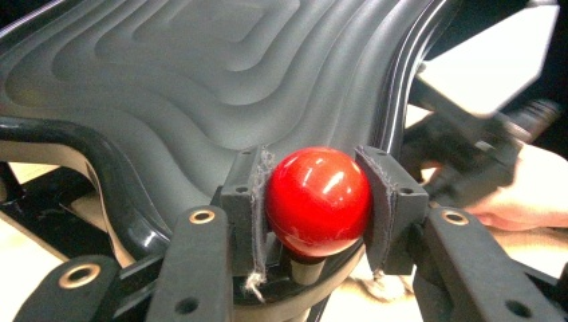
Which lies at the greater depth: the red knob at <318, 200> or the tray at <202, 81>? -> the tray
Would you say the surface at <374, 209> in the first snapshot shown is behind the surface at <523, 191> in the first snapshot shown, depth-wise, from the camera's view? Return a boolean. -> false
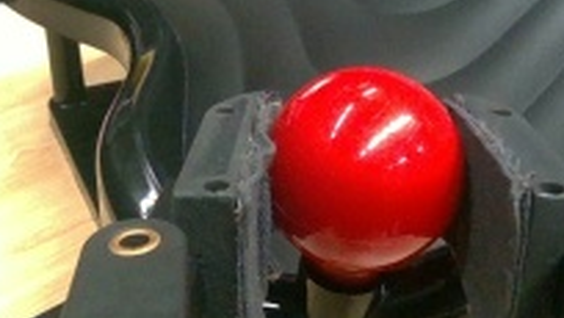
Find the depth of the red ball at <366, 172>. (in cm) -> around 8.3 cm
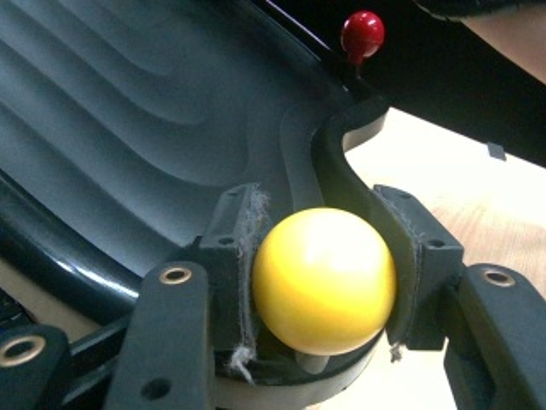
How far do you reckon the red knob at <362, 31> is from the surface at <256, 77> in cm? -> around 11.6 cm
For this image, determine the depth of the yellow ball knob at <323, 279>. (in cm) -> around 7.7 cm
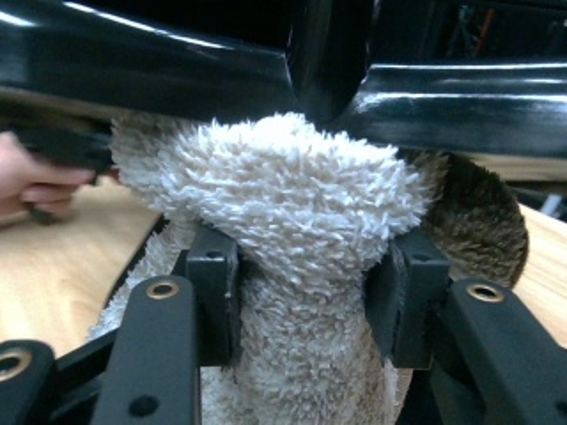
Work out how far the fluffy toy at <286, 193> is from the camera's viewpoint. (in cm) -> around 8.0 cm
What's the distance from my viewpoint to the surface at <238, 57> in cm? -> around 8.0 cm
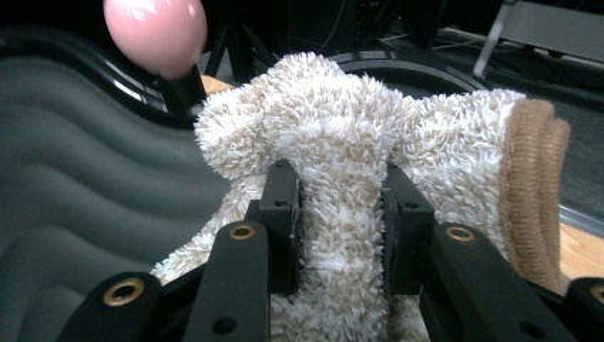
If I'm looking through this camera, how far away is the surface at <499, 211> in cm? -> around 9.5 cm
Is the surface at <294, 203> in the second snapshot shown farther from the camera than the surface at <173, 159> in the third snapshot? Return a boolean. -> false
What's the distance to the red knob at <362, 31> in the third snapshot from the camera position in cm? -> around 28.2 cm
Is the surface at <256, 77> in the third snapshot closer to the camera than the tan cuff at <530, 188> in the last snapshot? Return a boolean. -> false
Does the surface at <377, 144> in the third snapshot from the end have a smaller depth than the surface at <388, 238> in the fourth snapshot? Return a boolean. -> false
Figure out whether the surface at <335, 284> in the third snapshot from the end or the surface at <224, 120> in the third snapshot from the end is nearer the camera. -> the surface at <335, 284> in the third snapshot from the end
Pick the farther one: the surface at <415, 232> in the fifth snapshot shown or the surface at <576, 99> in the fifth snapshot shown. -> the surface at <576, 99> in the fifth snapshot shown
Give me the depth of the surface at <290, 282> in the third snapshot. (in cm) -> around 7.3 cm
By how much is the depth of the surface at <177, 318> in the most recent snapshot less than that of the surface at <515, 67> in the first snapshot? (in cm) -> 8.9 cm
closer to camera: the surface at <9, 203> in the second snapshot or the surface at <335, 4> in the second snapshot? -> the surface at <335, 4> in the second snapshot
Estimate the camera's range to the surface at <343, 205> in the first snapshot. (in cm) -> around 7.9 cm
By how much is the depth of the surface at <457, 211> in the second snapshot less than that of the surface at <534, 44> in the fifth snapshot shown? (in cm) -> 117.5 cm
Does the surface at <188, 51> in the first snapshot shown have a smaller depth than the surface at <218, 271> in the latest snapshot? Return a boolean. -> false
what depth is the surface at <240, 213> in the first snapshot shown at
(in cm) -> around 7.5 cm
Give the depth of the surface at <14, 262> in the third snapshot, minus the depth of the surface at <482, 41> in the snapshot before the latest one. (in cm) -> -172.6 cm
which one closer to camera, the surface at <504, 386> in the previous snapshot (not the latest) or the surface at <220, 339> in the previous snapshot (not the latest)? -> the surface at <504, 386> in the previous snapshot (not the latest)
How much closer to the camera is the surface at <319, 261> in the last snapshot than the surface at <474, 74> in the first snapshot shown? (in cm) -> 7.4 cm
